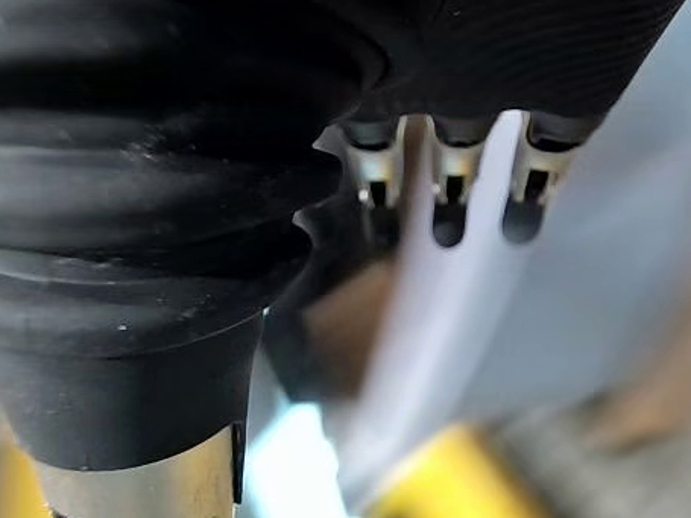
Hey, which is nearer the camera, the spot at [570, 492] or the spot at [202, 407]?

The spot at [202, 407] is nearer.

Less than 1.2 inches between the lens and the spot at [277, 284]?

no

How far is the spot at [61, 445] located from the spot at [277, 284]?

The distance is about 1.4 inches.

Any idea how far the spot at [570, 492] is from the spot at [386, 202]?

Estimated: 30.4 inches.

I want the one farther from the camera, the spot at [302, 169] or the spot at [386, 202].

The spot at [386, 202] is deeper.

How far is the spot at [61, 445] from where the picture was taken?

Around 2.5 inches.

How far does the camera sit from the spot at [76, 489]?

I'd estimate 2.6 inches.

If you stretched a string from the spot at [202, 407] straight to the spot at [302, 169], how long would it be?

I'd say 1.5 inches.

